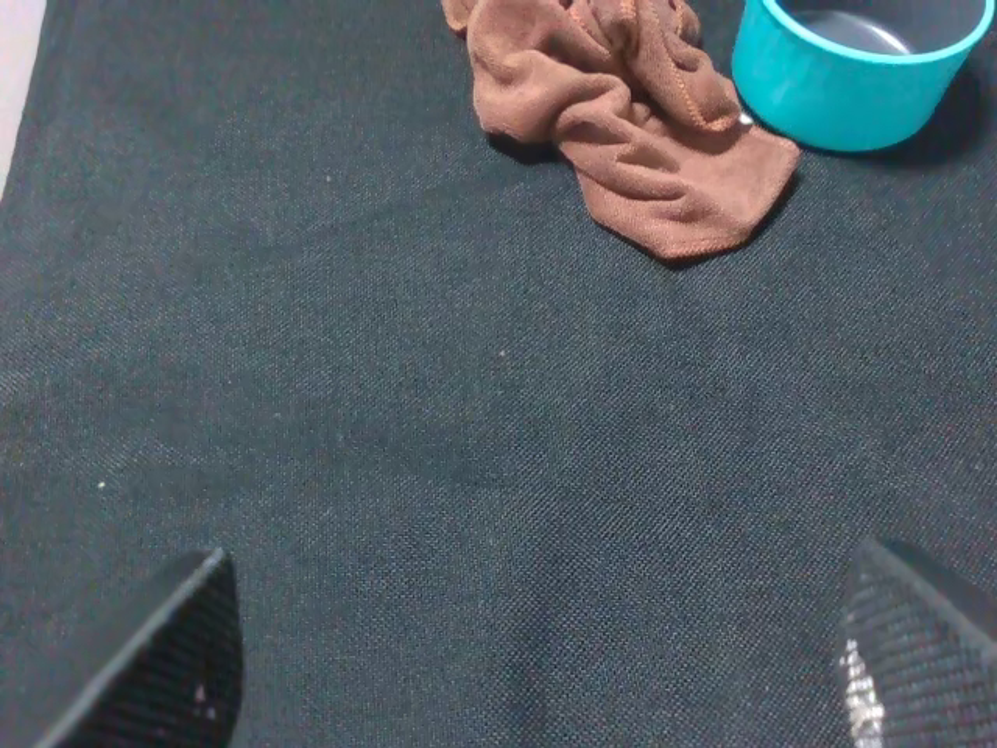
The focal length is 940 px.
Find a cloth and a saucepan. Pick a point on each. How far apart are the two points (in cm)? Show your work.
Cloth: pixel (631, 109), depth: about 45.3 cm
Saucepan: pixel (856, 70), depth: about 42.2 cm
Difference across the image: about 9.5 cm
Depth difference = 45.3 - 42.2 = 3.1 cm
Total distance = sqrt(difference across the image^2 + depth difference^2) = sqrt(9.5^2 + 3.1^2) = 10.0 cm
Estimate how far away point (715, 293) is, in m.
0.42
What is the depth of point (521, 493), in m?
0.37
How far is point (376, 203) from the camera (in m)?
0.45
